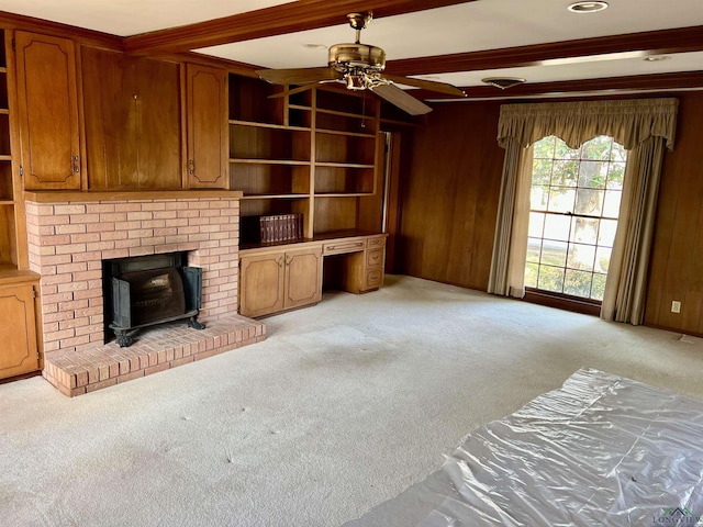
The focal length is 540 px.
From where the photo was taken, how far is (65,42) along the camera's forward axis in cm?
369

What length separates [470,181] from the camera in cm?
686

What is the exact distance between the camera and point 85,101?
3.92 meters

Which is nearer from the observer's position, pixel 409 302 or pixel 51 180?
pixel 51 180

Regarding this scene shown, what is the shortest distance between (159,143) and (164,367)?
1.79 metres

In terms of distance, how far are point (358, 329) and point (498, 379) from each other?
1485 mm

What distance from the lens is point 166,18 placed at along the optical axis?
3.33 metres

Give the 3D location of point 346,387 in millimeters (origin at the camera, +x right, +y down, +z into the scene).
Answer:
(-35, 873, 3828)

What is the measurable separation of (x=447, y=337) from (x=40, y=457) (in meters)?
3.35

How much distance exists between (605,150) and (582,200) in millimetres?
573

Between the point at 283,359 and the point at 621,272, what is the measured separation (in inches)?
145

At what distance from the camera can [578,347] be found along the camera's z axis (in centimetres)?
488

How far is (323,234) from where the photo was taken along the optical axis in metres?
6.29

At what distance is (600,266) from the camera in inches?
236

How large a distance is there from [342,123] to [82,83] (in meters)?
3.09

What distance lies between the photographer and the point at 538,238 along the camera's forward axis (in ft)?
21.2

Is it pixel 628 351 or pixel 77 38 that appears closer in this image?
pixel 77 38

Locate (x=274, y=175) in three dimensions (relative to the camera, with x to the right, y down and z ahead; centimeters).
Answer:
(-82, -93, 572)

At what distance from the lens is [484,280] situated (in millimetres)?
6887

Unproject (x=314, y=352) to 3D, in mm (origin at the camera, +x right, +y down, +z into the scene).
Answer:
(-303, 738, 4465)

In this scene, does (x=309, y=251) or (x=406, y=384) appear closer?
(x=406, y=384)

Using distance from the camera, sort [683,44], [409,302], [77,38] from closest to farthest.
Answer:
[683,44], [77,38], [409,302]

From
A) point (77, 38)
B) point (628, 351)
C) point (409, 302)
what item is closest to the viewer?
point (77, 38)
